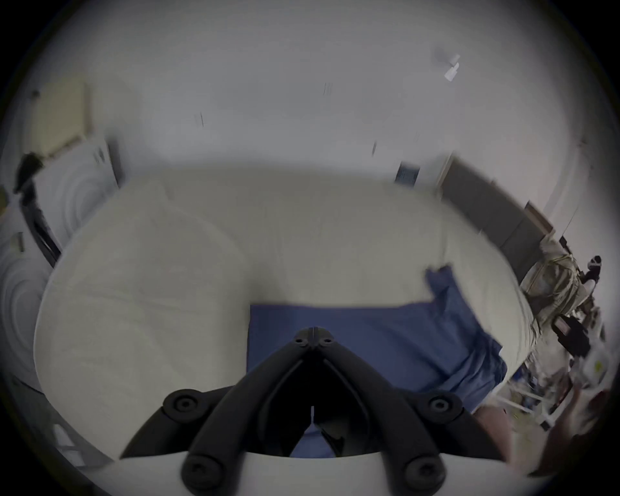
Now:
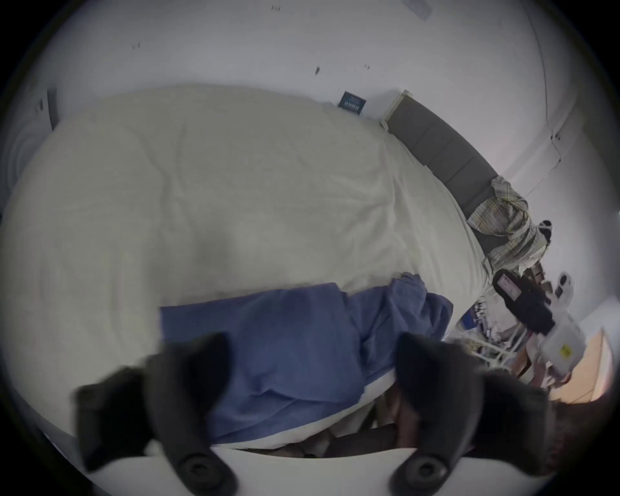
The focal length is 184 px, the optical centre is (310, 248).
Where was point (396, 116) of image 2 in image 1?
[448, 180]
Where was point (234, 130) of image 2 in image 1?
[323, 237]
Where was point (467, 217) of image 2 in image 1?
[519, 281]
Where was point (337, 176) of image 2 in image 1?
[416, 282]
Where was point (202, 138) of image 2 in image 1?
[298, 249]
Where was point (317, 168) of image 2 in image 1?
[400, 276]
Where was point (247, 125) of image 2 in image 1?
[332, 227]
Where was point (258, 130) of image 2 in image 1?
[344, 234]
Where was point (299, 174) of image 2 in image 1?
[388, 288]
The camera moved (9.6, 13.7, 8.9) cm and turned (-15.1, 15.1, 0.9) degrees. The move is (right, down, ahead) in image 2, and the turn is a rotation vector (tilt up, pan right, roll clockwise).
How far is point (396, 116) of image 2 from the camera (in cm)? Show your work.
In image 1: (448, 180)
Lens distortion: too large to triangulate
Depth by eye ≈ 92.9 cm
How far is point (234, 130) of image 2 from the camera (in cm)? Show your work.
In image 1: (323, 237)
Lens distortion: too large to triangulate
Depth by eye ≈ 37.5 cm
